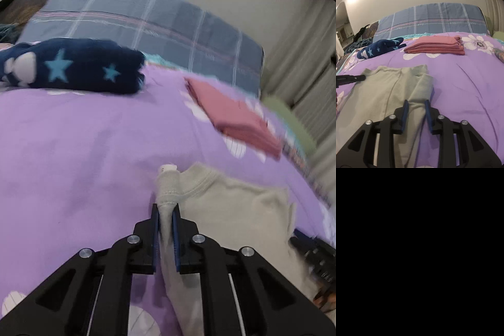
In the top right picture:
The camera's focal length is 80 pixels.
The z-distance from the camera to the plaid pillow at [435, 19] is 66.0cm.
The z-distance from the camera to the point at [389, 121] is 7.1cm.
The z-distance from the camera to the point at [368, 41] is 87.6cm.
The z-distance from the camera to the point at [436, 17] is 64.9cm.
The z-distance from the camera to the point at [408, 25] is 72.3cm.
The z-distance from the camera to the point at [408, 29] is 73.1cm.
